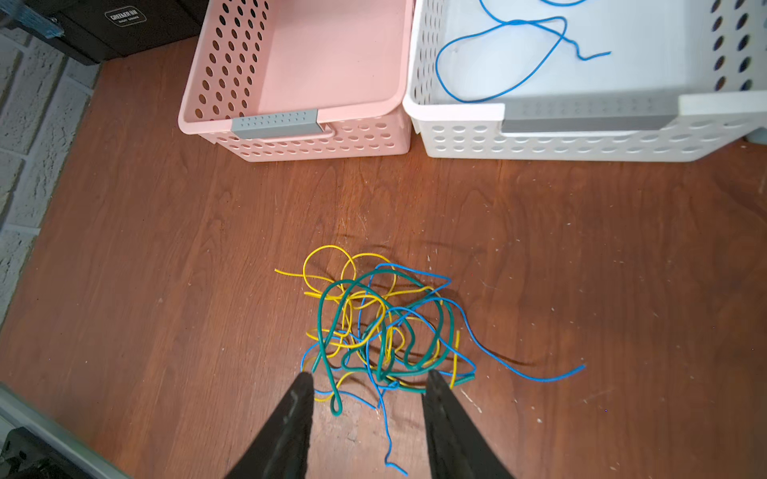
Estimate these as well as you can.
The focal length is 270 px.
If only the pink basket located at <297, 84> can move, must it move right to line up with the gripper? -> Yes.
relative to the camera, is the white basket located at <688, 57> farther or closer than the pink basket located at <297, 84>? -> closer
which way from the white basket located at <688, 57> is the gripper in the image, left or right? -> left
